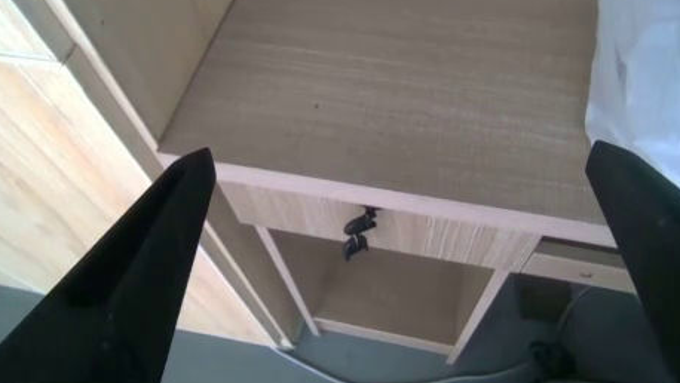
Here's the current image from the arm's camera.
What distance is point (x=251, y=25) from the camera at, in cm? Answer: 47.2 cm
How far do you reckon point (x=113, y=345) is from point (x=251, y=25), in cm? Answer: 43.6 cm
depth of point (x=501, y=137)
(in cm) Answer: 39.1 cm
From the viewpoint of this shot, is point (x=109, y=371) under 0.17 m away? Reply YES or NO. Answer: YES
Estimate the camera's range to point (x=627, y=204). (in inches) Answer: 4.2 in
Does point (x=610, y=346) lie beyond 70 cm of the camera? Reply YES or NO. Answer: YES
